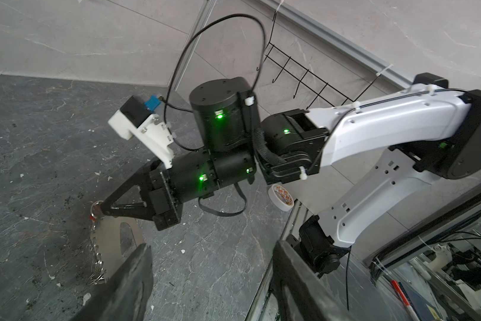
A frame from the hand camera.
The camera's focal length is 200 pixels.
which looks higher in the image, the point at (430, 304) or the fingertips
The fingertips.
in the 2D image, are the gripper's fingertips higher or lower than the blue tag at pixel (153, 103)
Lower.
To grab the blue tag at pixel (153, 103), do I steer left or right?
Left.
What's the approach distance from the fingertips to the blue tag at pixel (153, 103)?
0.182 metres.
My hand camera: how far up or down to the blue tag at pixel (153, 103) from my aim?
0.016 metres up.
